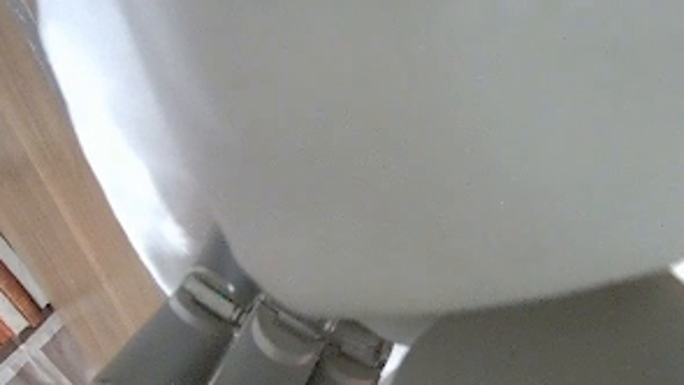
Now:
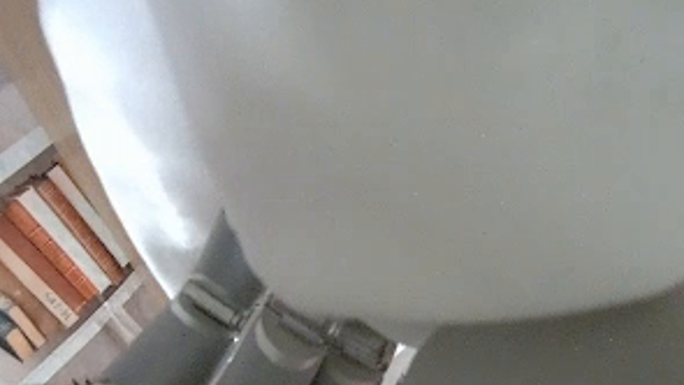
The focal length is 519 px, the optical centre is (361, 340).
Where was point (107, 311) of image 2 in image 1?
[24, 355]
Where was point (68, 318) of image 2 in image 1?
out of view
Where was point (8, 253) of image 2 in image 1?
out of view
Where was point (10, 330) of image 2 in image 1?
out of view
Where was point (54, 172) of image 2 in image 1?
out of view
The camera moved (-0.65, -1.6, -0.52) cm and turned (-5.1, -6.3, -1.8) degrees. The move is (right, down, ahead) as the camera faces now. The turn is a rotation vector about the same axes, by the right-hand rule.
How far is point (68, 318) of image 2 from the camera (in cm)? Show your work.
Match in image 1: out of view, so can't triangulate
Depth by eye ~ 56.0 cm
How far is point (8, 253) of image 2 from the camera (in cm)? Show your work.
Match in image 1: out of view, so can't triangulate
Depth by eye ~ 50.3 cm
